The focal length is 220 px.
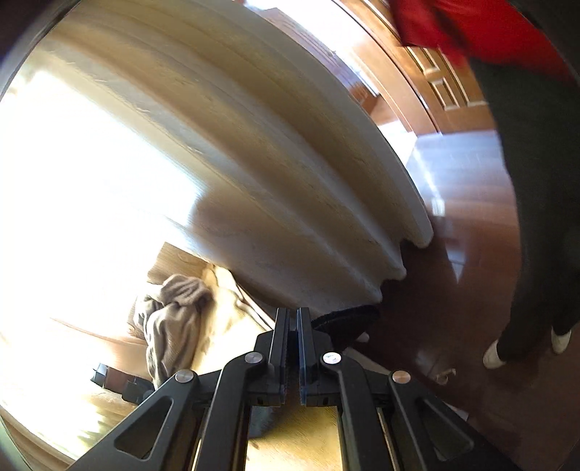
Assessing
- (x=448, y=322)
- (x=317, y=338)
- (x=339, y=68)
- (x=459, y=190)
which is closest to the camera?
(x=317, y=338)

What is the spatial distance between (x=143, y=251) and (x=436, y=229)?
116.7 cm

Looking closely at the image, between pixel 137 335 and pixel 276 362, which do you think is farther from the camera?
pixel 137 335

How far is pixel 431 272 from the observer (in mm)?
809

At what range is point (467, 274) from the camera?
0.68 meters

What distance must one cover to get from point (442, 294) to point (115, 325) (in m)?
1.13

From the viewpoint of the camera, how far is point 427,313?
0.74 metres

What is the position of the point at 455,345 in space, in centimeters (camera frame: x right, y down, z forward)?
(56.9, 32.2, 58.3)

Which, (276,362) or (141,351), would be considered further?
(141,351)

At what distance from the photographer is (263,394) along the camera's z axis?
0.06 meters

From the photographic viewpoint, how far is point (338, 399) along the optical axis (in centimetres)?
6.1

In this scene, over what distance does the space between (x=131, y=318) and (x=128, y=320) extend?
0.045 feet

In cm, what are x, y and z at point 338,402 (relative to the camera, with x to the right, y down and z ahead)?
(1.5, 4.9, 6.1)

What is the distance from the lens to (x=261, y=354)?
0.07 m

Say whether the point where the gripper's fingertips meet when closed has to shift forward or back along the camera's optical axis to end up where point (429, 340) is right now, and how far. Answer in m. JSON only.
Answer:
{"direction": "forward", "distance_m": 0.543}

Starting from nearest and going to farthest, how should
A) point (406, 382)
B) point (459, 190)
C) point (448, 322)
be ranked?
point (406, 382), point (448, 322), point (459, 190)

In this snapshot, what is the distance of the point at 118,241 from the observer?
0.50m

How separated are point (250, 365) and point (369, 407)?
4.0 cm

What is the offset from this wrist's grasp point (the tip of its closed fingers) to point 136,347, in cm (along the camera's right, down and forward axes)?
(-45.8, 23.7, 36.0)

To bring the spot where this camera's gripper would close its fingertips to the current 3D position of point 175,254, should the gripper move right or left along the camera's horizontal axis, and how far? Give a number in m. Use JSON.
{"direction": "left", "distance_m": 0.323}

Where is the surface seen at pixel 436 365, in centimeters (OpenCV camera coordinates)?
(50.7, 39.2, 59.6)

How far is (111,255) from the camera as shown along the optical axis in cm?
48.7

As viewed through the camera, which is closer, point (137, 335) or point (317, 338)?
point (317, 338)

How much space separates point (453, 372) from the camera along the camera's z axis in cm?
53.3

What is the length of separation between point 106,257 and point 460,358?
116.4 centimetres

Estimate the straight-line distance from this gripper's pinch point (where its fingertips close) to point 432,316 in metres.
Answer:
0.82

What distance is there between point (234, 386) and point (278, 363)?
0.02 metres
